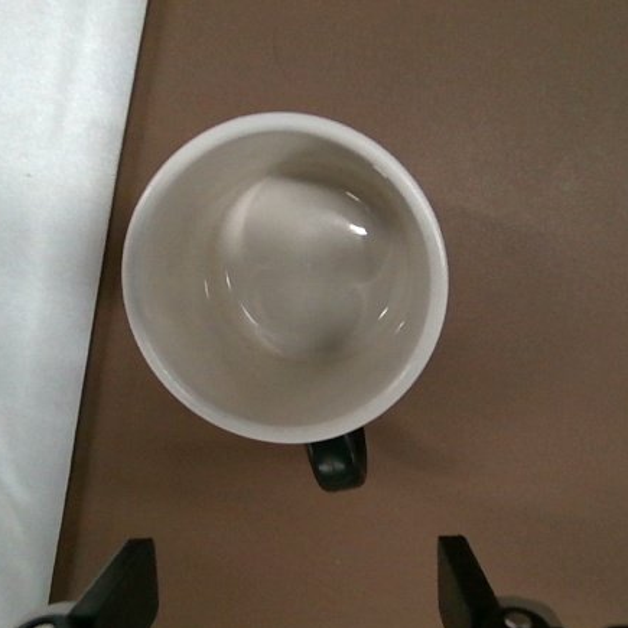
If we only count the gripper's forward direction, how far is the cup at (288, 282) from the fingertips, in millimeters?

Approx. 91 mm.

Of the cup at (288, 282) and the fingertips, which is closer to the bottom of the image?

The fingertips.

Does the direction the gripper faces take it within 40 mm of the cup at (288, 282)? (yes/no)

No.

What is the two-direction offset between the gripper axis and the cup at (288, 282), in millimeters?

8 mm left, 79 mm up.

